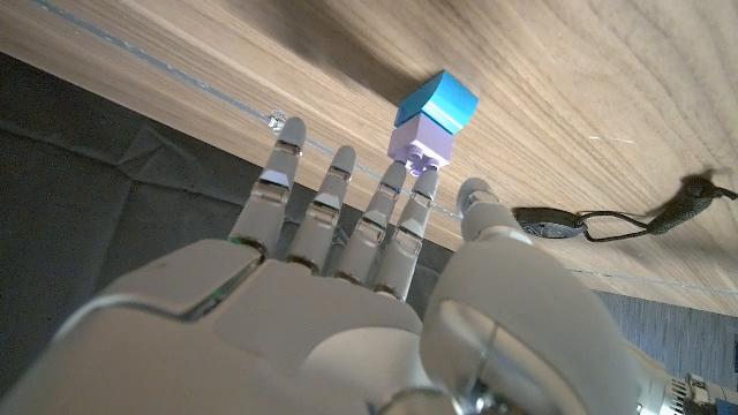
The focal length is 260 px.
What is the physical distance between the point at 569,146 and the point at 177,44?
317 mm

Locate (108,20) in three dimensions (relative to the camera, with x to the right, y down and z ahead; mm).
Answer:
(-219, -150, 212)

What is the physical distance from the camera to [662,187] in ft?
0.635

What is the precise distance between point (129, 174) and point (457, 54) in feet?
1.867

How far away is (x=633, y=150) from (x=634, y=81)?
63 millimetres

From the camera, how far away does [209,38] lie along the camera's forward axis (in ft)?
0.639

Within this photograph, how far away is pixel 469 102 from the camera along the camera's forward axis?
6.02 inches

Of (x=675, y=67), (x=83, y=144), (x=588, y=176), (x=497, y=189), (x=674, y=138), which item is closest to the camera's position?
(x=675, y=67)

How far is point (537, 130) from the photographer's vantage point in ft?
0.584

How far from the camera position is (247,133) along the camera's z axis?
36.7 cm

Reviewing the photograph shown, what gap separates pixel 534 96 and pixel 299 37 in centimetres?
15.0

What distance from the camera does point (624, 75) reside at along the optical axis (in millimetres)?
123

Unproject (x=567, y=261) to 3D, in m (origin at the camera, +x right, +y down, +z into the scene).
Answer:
(0.360, 0.076, 0.475)

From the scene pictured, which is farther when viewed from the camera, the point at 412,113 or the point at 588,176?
the point at 588,176

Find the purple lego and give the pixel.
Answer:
(416, 145)

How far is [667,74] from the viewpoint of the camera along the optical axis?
11.7 cm

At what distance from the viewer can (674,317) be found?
1.360 meters

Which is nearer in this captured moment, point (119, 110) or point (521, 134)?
point (521, 134)

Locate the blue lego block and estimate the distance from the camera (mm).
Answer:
(439, 103), 146 mm
